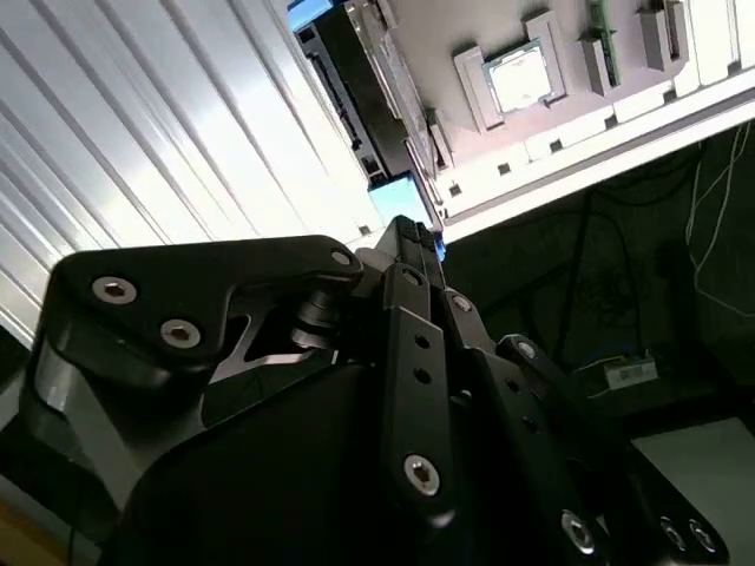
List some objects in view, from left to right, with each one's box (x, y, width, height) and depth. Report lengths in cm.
gray fixture plate: [392, 0, 293, 165], 29.6 cm
green circuit board: [589, 0, 32, 87], 27.4 cm

